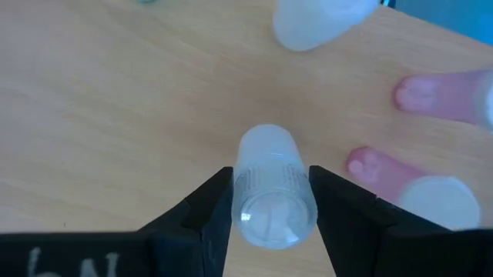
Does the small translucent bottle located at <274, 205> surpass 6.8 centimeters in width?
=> no
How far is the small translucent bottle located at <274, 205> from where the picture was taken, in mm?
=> 87
